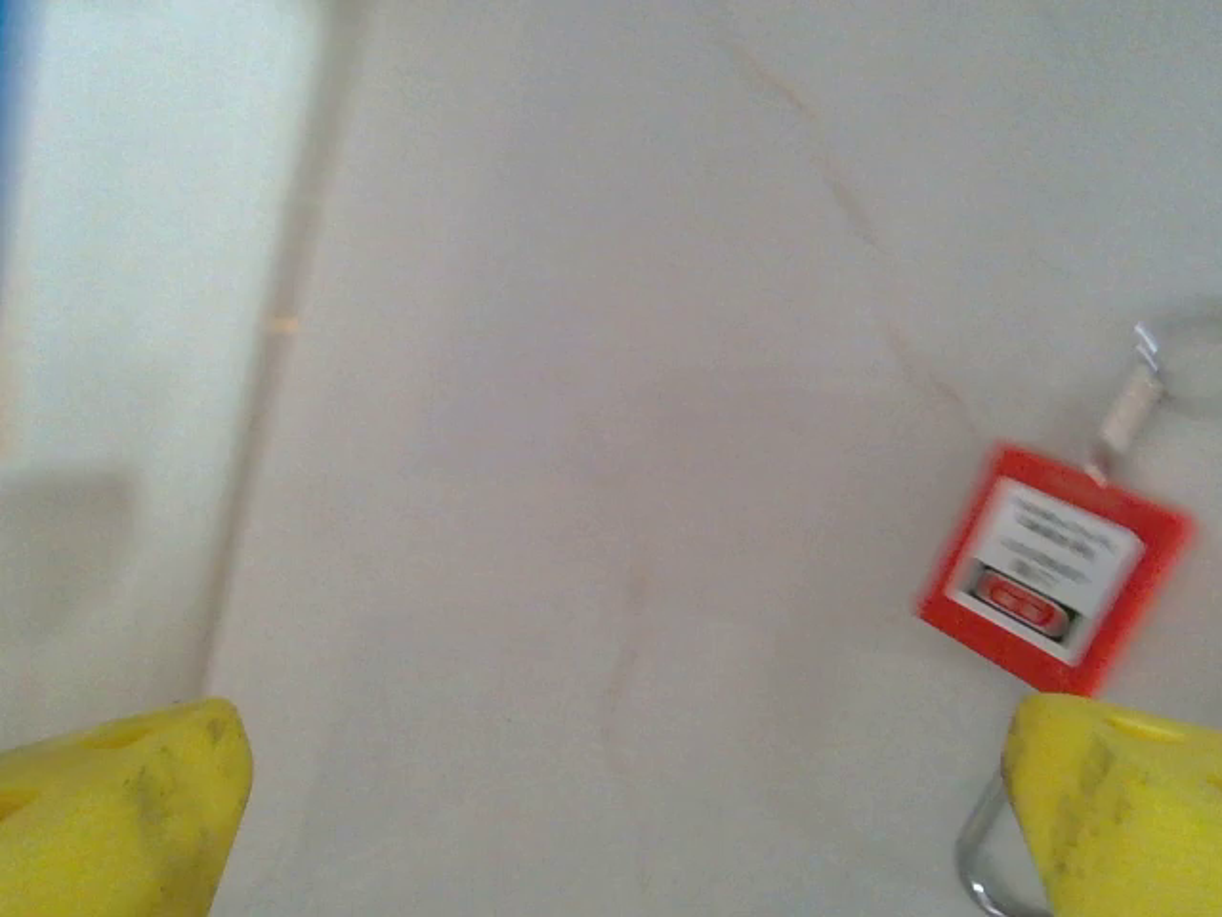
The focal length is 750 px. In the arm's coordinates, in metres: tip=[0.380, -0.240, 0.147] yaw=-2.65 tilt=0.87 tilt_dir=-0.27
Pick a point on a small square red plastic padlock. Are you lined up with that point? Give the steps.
Small square red plastic padlock: at (1051, 568)
Where the gripper would land, going straight down: (952, 630)
Offset right in the image ≈ 0.028 m
Offset up in the image ≈ 0.017 m
Image right, in the arm's axes = (cos(yaw), sin(yaw)) = (cos(-2.65), sin(-2.65)) = (-0.882, -0.472)
Image up, in the arm's axes = (-sin(yaw), cos(yaw)) = (0.472, -0.882)
Move = offset right × image right + offset up × image up = 0.028 × (-0.882, -0.472) + 0.017 × (0.472, -0.882) = (-0.017, -0.028) m
Goal = tip + move = (0.380, -0.240) + (-0.017, -0.028) = (0.363, -0.268) m
Distance to move = √((-0.017)² + (-0.028)²) = 0.033 m
Lined up (within 0.02 m)? 0.033 ≥ 0.02, so no
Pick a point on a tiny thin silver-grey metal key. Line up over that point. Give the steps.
Tiny thin silver-grey metal key: at (1148, 348)
Where the gripper would land, going straight down: (952, 630)
Offset right in the image ≈ 0.046 m
Offset up in the image ≈ 0.065 m
Image right, in the arm's axes = (cos(yaw), sin(yaw)) = (cos(-2.65), sin(-2.65)) = (-0.882, -0.472)
Image up, in the arm's axes = (-sin(yaw), cos(yaw)) = (0.472, -0.882)
Move = offset right × image right + offset up × image up = 0.046 × (-0.882, -0.472) + 0.065 × (0.472, -0.882) = (-0.010, -0.079) m
Goal = tip + move = (0.380, -0.240) + (-0.010, -0.079) = (0.370, -0.319) m
Distance to move = √((-0.010)² + (-0.079)²) = 0.080 m
Lined up already (within 0.02 m)? 0.080 ≥ 0.02, so no
